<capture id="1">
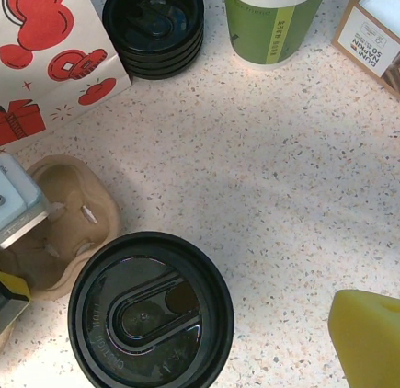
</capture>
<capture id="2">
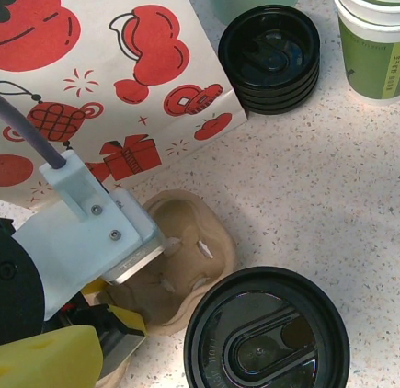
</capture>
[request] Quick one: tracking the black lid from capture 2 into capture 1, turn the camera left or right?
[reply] left
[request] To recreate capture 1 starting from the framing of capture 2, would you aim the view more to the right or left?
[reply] right
